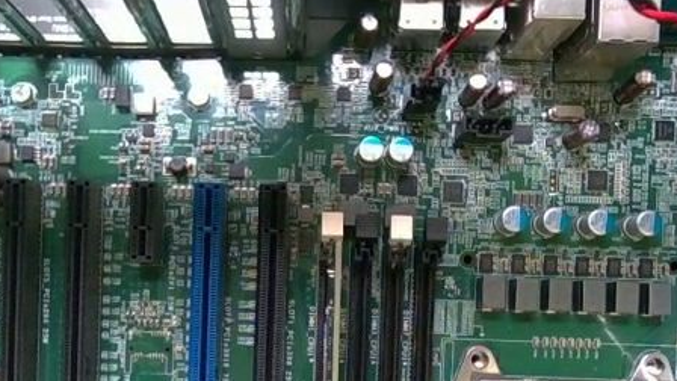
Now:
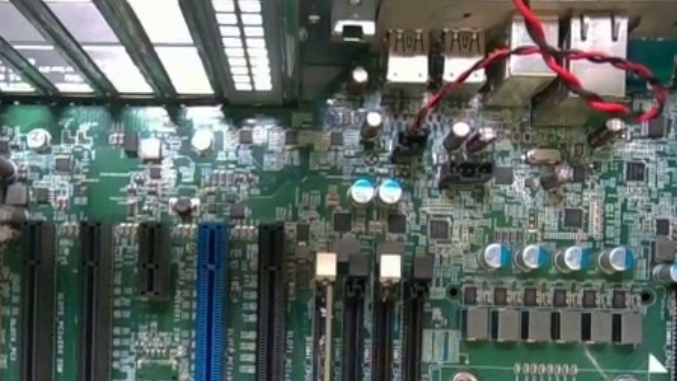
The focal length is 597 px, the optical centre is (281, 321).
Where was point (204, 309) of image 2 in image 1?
[200, 274]
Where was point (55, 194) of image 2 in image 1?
[41, 152]
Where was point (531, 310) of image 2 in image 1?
[551, 279]
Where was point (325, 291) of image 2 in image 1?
[332, 251]
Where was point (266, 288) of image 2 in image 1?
[267, 252]
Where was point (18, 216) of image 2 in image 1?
[1, 175]
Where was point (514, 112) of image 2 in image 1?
[534, 66]
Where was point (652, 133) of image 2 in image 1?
out of view
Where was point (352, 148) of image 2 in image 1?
[360, 105]
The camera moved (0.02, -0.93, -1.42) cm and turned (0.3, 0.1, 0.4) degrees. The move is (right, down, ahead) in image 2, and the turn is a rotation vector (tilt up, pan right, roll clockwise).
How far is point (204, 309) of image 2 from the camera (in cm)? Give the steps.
Same point in image 1: (200, 274)
Lens distortion: small
Corrected for the turn = (200, 274) rotated by (-0.3, -0.1, -0.4) degrees = (199, 278)
Parallax in y = 278 − 309 = -31 px
Pixels from centre = 278 − 321 = -43 px
Depth = (focal length × move down − pixels from centre × move ahead) / parallax = (597 × (-0.93) − (-43) × (-1.42)) / (-31) = (-555.21 − 61.06) / (-31) = -616.27 / (-31) = 19.9 cm
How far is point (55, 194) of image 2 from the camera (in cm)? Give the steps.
Same point in image 1: (41, 152)
Lens distortion: small
Corrected for the turn = (41, 152) rotated by (-0.3, -0.1, -0.4) degrees = (39, 157)
Parallax in y = 157 − 194 = -37 px
Pixels from centre = 157 − 321 = -164 px
Depth = (focal length × move down − pixels from centre × move ahead) / parallax = (597 × (-0.93) − (-164) × (-1.42)) / (-37) = (-555.21 − 232.88) / (-37) = -788.09 / (-37) = 21.3 cm
